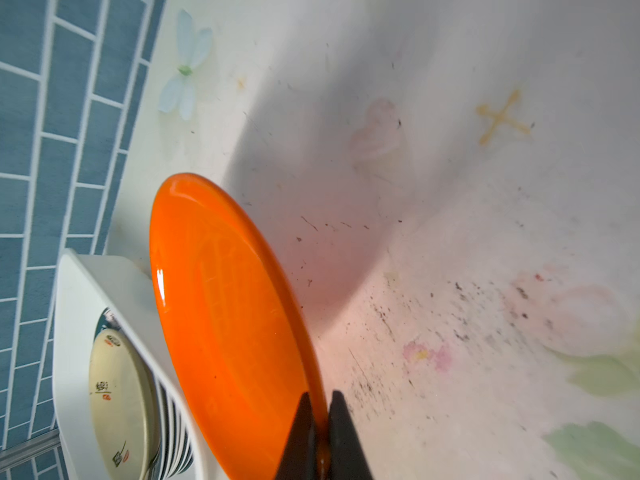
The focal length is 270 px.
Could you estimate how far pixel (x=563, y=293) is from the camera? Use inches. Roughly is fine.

about 5in

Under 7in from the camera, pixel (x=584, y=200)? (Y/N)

Y

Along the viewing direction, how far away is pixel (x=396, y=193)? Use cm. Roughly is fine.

about 17cm

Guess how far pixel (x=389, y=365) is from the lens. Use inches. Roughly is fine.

about 7in

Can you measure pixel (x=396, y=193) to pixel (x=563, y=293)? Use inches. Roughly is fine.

about 4in

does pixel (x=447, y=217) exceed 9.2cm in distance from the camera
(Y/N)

Y

